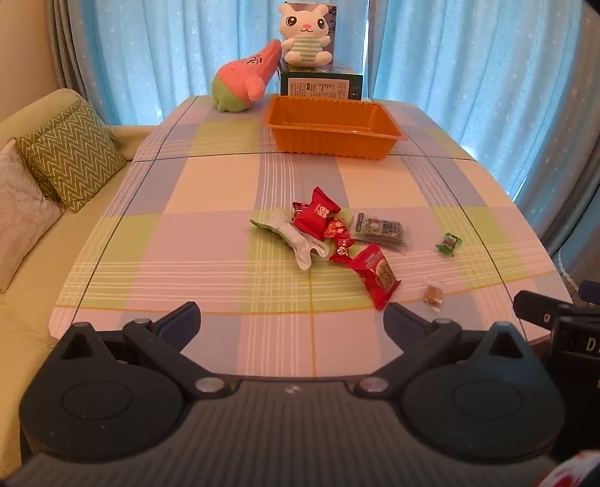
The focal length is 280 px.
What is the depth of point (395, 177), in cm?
49.2
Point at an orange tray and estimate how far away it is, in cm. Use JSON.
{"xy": [365, 134], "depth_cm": 46.3}
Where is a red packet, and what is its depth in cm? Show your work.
Pixel: (369, 264)
Edge pixels: (364, 284), (390, 267)
Span in the image = sqrt((390 - 364)^2 + (284 - 267)^2) = 31 px
Actual span ≈ 3.5 cm
Distance = focal length * actual span / span in the image = 280 * 3.5 / 31 = 31.6 cm
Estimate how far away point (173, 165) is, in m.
0.502
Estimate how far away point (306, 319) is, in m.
0.293
